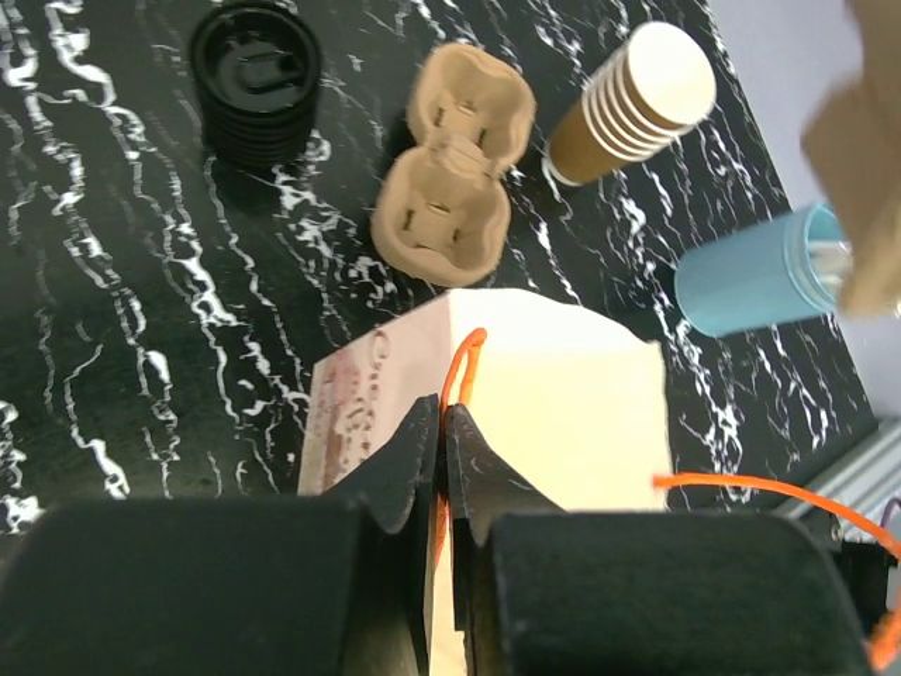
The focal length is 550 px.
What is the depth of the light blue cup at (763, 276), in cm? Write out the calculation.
Physical span ~ 10.0 cm
Edges: (747, 228), (780, 322)
Span in pixels = sqrt((780 - 747)**2 + (322 - 228)**2) = 100 px
Distance = focal length * physical span / span in pixels = 550 * 10.0 / 100 = 55.0 cm
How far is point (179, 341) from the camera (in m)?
0.422
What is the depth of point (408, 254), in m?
0.431
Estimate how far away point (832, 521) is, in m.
0.653
